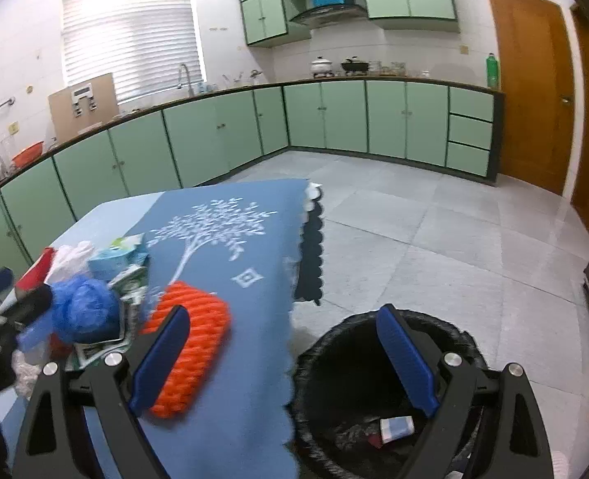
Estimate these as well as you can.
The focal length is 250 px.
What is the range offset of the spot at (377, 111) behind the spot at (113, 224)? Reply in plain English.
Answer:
The front-to-back separation from the spot at (113, 224) back to the spot at (377, 111) is 1438 millimeters.
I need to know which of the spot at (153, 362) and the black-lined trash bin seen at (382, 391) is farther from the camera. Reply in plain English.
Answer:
Out of the spot at (153, 362) and the black-lined trash bin seen at (382, 391), the one further from the camera is the black-lined trash bin seen at (382, 391).
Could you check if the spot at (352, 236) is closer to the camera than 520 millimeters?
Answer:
no
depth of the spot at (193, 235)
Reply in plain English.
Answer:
The camera is separated from the spot at (193, 235) by 353 millimeters.
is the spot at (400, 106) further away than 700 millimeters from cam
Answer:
yes
